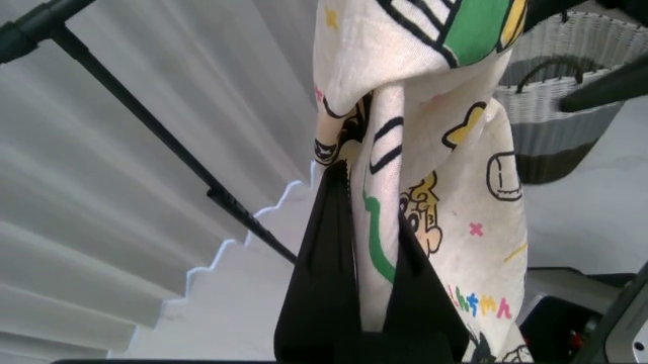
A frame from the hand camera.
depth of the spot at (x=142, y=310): 56 inches
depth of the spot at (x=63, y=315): 48 inches
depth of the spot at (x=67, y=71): 36 inches
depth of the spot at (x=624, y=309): 14 inches
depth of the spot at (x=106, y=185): 44 inches
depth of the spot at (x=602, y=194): 42 inches
